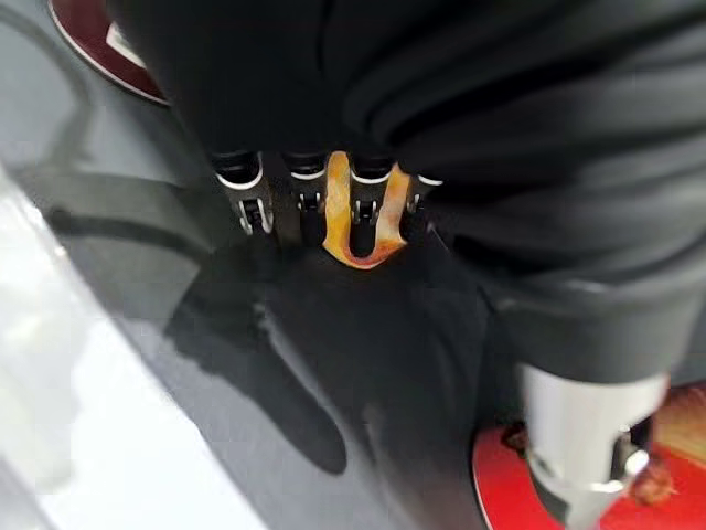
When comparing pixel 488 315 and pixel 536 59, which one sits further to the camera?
pixel 488 315

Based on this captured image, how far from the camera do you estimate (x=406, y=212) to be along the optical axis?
152mm

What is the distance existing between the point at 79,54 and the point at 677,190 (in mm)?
192

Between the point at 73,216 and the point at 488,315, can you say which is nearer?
the point at 73,216

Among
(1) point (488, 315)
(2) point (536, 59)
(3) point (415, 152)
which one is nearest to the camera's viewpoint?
(2) point (536, 59)

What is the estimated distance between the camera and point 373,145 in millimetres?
80

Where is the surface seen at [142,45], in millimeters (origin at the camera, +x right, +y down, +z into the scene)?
(-38, -42, 60)

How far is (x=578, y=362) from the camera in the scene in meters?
0.065

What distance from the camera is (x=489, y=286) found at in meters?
0.070

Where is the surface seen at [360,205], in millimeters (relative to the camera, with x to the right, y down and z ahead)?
(0, -33, 143)

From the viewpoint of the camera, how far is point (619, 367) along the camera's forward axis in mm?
63

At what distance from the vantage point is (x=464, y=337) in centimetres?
20.3

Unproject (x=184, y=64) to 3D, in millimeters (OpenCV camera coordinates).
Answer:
(-32, -40, 63)

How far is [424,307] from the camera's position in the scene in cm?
19.3

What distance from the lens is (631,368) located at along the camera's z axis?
62 mm

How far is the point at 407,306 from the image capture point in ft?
0.613

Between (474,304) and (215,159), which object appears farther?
(474,304)

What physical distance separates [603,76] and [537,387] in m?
0.059

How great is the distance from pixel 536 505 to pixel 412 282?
4.63 inches

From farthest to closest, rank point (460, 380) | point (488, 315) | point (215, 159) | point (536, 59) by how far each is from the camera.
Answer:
point (488, 315) > point (460, 380) > point (215, 159) > point (536, 59)

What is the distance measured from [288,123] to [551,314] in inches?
2.55

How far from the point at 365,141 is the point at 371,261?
9.4 cm

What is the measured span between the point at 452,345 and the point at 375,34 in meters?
0.171
